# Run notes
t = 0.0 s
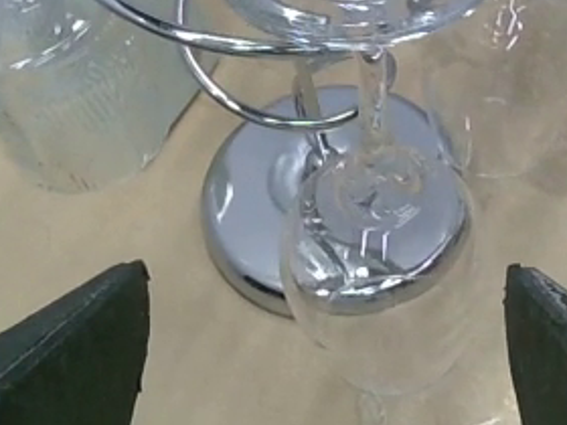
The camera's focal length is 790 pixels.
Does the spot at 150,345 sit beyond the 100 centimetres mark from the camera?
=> Nope.
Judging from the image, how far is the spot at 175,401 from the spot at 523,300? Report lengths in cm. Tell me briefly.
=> Looks like 29.9 centimetres.
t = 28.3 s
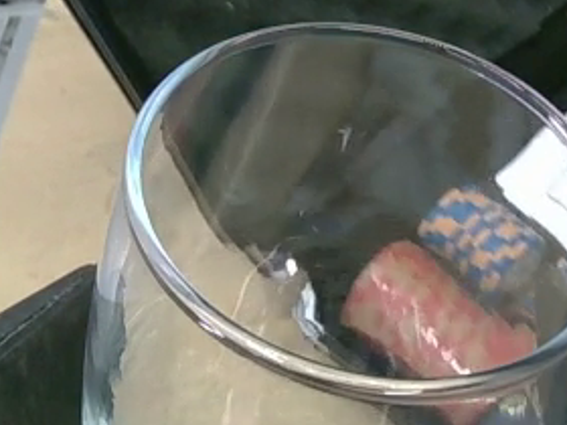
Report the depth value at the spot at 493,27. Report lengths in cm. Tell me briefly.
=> Around 34.3 centimetres.
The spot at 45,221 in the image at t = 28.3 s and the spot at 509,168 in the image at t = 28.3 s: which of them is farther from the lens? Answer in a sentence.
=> I'd go with the spot at 45,221 in the image at t = 28.3 s.
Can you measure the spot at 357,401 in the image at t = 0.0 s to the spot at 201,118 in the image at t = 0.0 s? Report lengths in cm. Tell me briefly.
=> Roughly 21.0 centimetres in a straight line.
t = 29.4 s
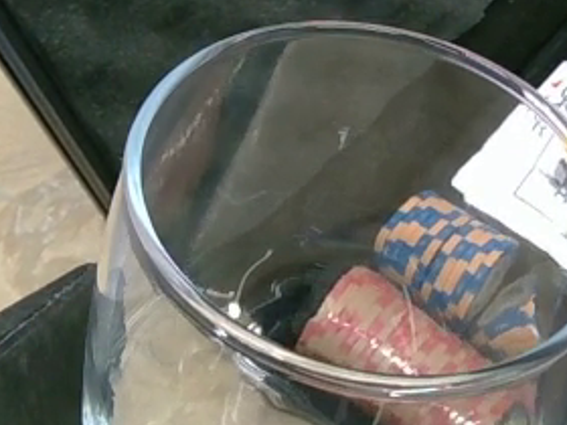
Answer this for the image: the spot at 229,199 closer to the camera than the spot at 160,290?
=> Nope.
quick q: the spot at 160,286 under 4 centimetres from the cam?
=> Nope.
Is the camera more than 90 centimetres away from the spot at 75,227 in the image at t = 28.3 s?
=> Nope.
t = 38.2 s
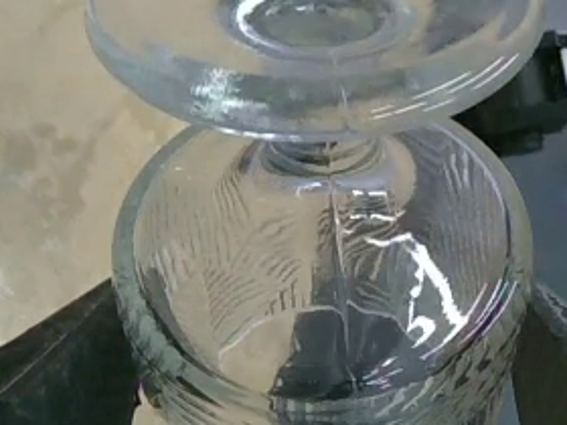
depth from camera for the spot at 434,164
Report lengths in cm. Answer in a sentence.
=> The spot at 434,164 sits about 11.9 centimetres away.
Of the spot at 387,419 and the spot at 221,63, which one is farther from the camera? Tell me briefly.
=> The spot at 387,419, I'd say.
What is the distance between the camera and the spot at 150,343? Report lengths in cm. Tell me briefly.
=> Roughly 11.5 centimetres.
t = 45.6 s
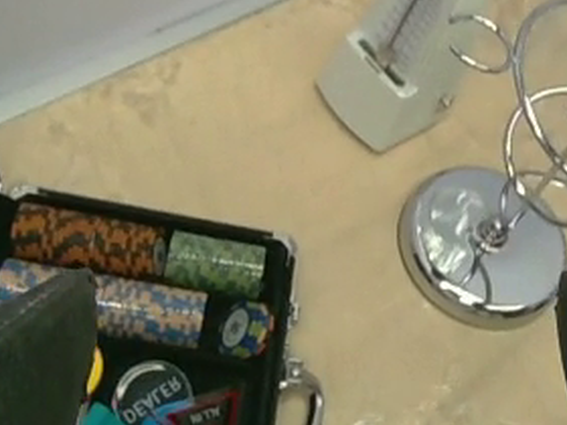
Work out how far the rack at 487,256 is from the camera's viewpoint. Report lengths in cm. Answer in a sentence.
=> I'd estimate 63.6 centimetres.
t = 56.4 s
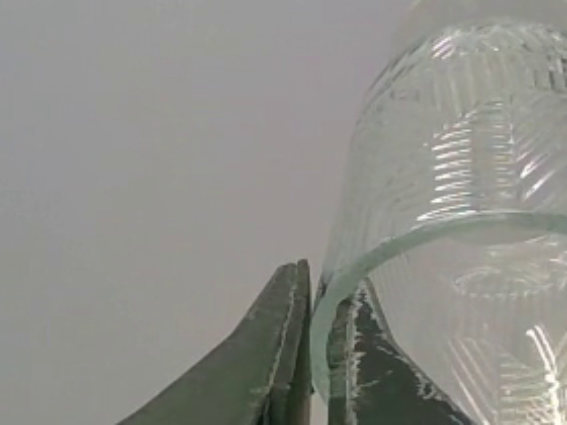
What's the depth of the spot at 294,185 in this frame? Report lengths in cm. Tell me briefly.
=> Estimated at 59.7 centimetres.
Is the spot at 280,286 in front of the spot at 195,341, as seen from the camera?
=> Yep.
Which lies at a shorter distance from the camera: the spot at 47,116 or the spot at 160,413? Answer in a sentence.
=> The closer one is the spot at 160,413.
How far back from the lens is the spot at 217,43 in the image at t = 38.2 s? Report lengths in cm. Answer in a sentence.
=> The spot at 217,43 in the image at t = 38.2 s sits about 8.9 centimetres away.
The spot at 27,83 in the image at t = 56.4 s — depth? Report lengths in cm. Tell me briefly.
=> 51.5 centimetres, roughly.
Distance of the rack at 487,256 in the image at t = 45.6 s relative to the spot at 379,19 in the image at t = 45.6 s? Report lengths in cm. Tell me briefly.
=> Around 21.4 centimetres.
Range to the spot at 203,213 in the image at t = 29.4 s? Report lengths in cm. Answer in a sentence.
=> It's 14.8 centimetres away.
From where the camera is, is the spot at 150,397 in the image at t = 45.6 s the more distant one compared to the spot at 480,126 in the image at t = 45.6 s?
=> Nope.
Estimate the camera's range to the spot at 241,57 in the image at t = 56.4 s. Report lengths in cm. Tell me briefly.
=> 57.0 centimetres or so.
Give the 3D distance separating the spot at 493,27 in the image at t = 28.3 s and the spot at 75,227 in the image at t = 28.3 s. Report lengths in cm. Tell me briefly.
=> Best guess: 22.0 centimetres.
